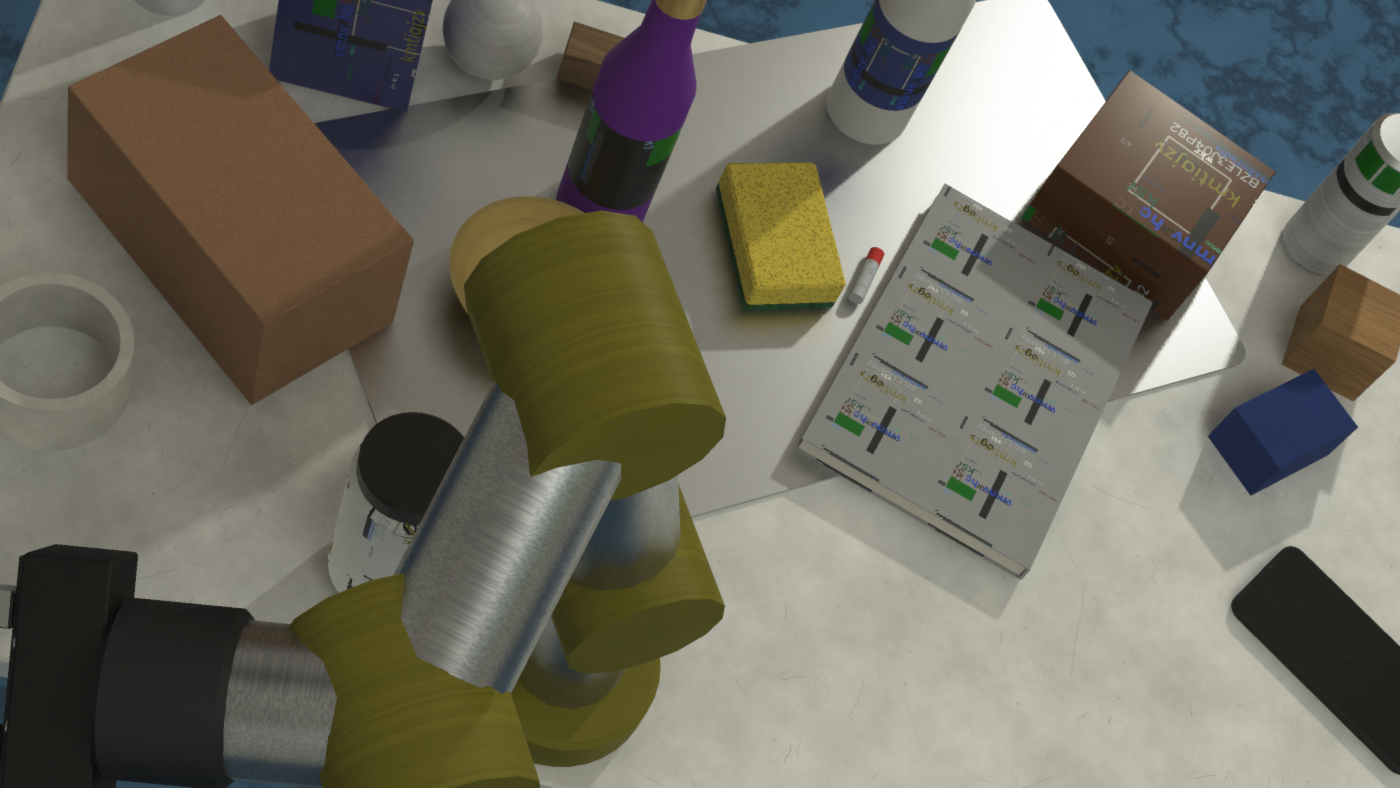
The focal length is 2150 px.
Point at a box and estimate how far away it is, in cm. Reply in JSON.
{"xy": [1149, 194], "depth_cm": 146.1}
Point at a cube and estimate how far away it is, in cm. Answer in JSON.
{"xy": [1346, 332], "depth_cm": 146.0}
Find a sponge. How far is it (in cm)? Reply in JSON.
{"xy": [780, 236], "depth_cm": 141.0}
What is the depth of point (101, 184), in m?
1.287
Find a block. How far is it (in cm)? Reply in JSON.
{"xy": [1282, 431], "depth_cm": 142.5}
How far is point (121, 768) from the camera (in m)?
0.864
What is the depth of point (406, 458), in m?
1.140
